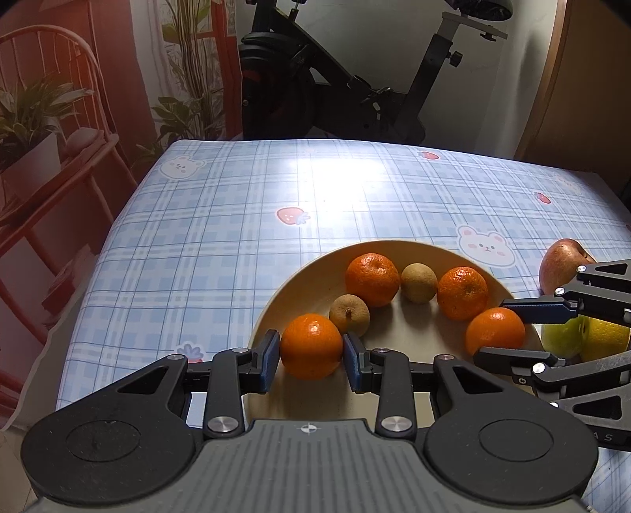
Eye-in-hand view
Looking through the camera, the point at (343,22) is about 33.9 inches away.
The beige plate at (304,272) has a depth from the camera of 7.5 inches.
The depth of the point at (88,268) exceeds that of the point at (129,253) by 12.6 inches.
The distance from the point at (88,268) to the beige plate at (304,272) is 25.1 inches.
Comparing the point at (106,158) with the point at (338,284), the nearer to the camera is the point at (338,284).
